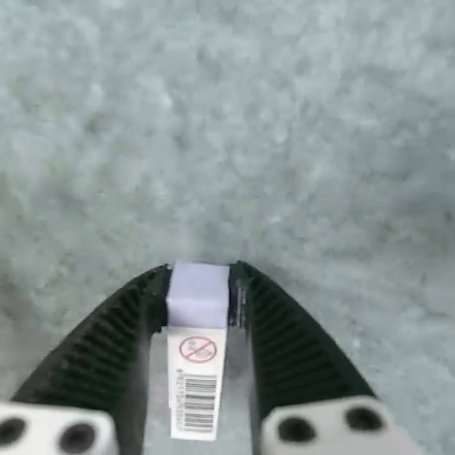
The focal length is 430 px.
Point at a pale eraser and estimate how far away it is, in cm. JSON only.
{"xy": [198, 301], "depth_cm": 11.6}
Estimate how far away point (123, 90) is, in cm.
10.8
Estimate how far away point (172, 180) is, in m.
0.12
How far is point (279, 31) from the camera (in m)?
0.10
